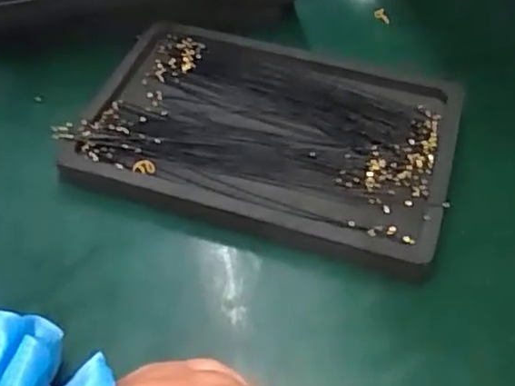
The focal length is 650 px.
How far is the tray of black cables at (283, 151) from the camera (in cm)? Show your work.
Edge pixels: (56, 130), (443, 218)
Physical size ≈ 27.4 cm
Size in the image = √((443 − 56)² + (218 − 130)²) = 397 px
Distance from the camera = focal length × physical size / size in the image = 650 × 27.4 / 397 = 44.9 cm
